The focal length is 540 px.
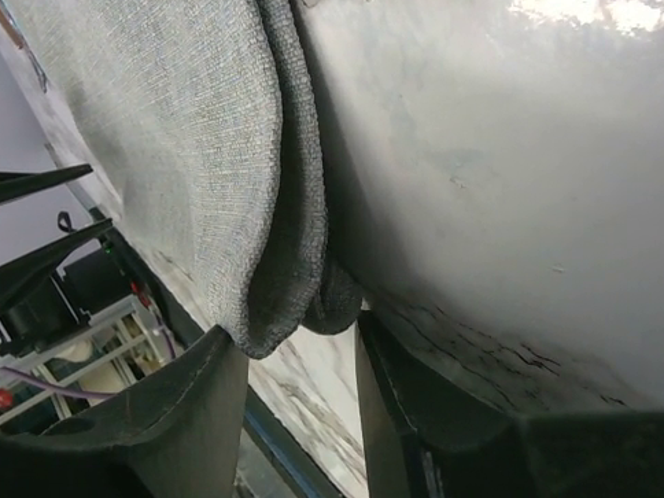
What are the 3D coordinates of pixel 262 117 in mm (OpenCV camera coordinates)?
(-15, -28, 116)

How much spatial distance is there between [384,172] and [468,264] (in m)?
0.024

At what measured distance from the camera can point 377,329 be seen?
12.5 centimetres

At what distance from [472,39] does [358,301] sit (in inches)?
3.17

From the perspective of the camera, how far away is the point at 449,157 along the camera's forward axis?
90mm

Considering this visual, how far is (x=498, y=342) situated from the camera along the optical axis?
10.6 centimetres

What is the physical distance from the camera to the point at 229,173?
139 millimetres

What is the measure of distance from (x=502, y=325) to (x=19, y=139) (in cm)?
81.6

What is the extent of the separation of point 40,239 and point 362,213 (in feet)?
2.754

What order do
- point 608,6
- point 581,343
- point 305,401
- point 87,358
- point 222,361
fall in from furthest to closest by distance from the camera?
point 87,358
point 305,401
point 222,361
point 581,343
point 608,6

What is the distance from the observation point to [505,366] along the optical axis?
0.107 meters

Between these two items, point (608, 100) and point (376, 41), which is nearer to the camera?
point (608, 100)

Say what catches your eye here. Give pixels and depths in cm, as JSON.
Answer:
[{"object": "napkin", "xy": [155, 84], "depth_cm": 17.5}]

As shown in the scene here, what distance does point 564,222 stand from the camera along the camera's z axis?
0.077 m

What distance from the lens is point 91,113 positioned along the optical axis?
276 mm

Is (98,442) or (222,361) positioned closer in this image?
(98,442)

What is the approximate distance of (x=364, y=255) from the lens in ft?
0.436

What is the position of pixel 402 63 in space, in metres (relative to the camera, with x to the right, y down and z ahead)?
(0.011, -0.030, 0.088)
